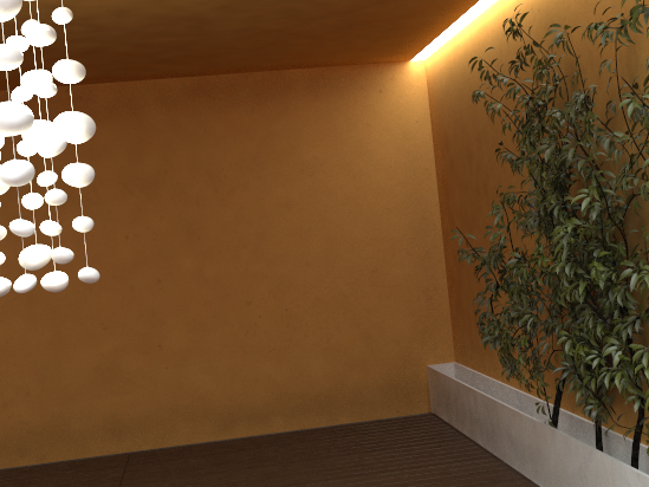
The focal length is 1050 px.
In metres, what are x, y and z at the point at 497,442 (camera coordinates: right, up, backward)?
(1.14, -1.32, -6.93)

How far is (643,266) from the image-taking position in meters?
4.47

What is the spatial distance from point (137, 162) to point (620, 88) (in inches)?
185

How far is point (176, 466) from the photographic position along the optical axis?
7790 millimetres

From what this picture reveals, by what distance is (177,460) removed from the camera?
26.2 feet

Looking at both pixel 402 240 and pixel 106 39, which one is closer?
pixel 106 39

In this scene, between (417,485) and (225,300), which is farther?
(225,300)

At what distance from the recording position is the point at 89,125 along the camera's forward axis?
3965 mm

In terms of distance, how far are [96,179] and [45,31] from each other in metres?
4.89

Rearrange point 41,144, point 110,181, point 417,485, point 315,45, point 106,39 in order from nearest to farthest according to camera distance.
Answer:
point 41,144
point 417,485
point 106,39
point 315,45
point 110,181

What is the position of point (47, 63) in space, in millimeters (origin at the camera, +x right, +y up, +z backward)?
(-1962, 1283, -7505)

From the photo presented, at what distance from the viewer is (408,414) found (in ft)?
29.2

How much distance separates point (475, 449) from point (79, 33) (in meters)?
3.81

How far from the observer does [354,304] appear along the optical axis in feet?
29.0

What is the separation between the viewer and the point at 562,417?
247 inches

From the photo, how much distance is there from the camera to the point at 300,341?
878 centimetres

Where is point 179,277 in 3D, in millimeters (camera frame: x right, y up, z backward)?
(-1188, -274, -8665)

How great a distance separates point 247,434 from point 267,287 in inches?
47.9

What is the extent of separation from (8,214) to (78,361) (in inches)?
51.2

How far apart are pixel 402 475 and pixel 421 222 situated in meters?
2.77

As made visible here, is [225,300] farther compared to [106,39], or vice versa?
[225,300]

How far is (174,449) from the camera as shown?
332 inches

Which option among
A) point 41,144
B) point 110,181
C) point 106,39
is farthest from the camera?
point 110,181
